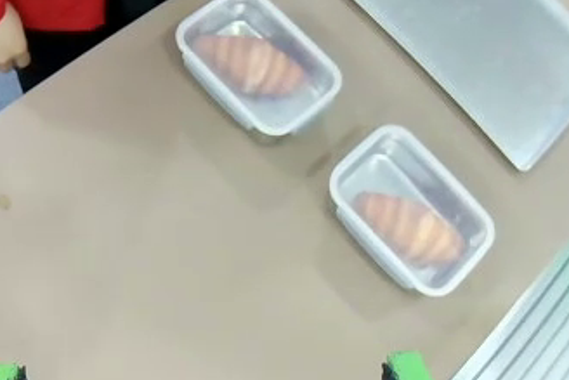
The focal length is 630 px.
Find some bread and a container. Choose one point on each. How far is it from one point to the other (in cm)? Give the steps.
Bread: pixel (250, 65), depth: about 79.4 cm
Container: pixel (392, 165), depth: about 76.3 cm
Gap in the image plane: about 21.9 cm
Depth gap = 79.4 - 76.3 = 3.1 cm
Distance = sqrt(gap in the image plane^2 + depth gap^2) = sqrt(21.9^2 + 3.1^2) = 22.1 cm
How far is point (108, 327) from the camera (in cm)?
68.2
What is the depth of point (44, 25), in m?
0.775
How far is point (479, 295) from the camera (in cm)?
72.6
